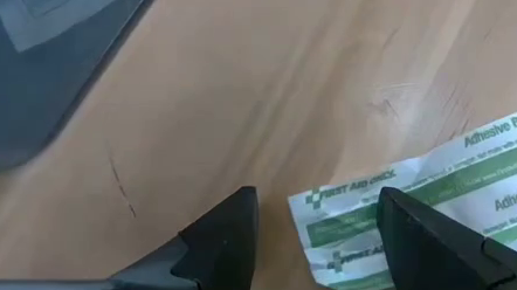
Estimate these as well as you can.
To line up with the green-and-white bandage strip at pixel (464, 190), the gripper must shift right.
